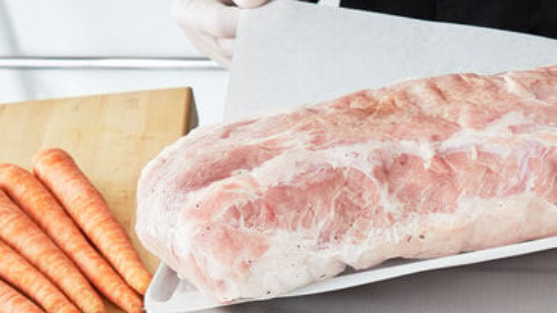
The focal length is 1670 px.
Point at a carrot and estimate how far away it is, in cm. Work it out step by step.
Pixel: (90, 214)
Edges: (41, 150), (145, 292)
Span in the image = sqrt((145 - 41)^2 + (292 - 150)^2) = 176 px
Real span ≈ 13.0 cm
Distance from the camera = focal length * real span / span in the image = 1670 * 13.0 / 176 = 123.4 cm
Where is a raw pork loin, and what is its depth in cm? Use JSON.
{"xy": [426, 174], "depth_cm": 100.9}
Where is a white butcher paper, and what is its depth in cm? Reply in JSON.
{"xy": [374, 60], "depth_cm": 116.8}
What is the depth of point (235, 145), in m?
1.009
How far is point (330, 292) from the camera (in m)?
1.011
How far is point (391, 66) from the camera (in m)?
1.165
